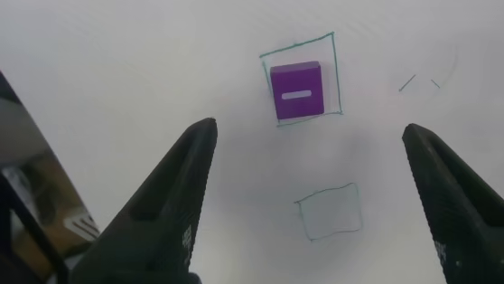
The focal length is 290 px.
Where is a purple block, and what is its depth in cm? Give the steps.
Location: (295, 79)
Endpoints: (294, 64), (301, 115)
Size in the image = √((301 - 294)² + (115 - 64)²) = 51 px
Actual size ≈ 3.1 cm
Distance from the camera = focal length · actual size / size in the image = 290 · 3.1 / 51 = 17.6 cm
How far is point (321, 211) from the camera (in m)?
0.239
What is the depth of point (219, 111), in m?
0.196
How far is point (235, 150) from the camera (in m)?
0.210
